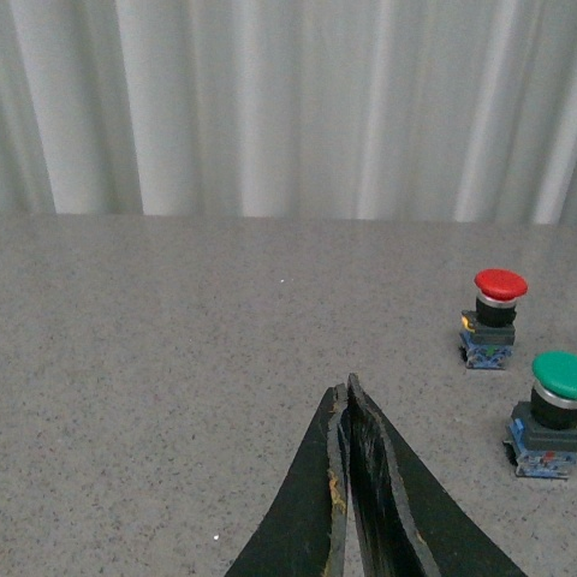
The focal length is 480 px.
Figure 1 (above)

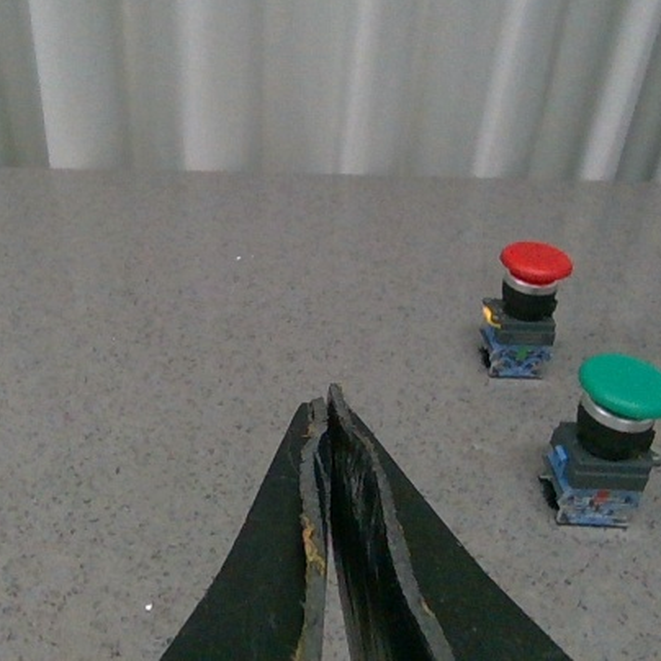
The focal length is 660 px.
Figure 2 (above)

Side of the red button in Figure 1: right.
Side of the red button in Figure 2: right.
